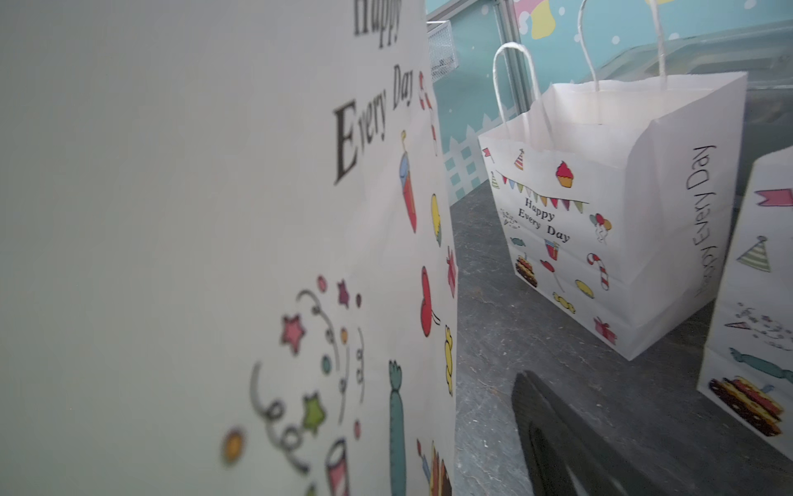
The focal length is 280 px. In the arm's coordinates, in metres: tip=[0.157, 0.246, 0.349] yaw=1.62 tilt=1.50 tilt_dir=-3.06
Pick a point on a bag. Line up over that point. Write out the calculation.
Bag: at (612, 168)
Spot straight below the gripper: below the picture
Offset right in the picture ≈ 0.175 m
Offset up in the picture ≈ 0.175 m
Picture right, in the arm's axes = (cos(yaw), sin(yaw)) = (cos(1.62), sin(1.62)) = (-0.049, 0.999)
Picture up, in the arm's axes = (-sin(yaw), cos(yaw)) = (-0.999, -0.049)
Move = offset right · picture right + offset up · picture up = 0.175 · (-0.049, 0.999) + 0.175 · (-0.999, -0.049) = (-0.183, 0.166) m
Target = tip + move = (0.157, 0.246) + (-0.183, 0.166) = (-0.026, 0.412) m
Distance to move = √((-0.183)² + 0.166²) = 0.247 m
Lined up before the move (within 0.02 m)? 0.247 ≥ 0.02, so no
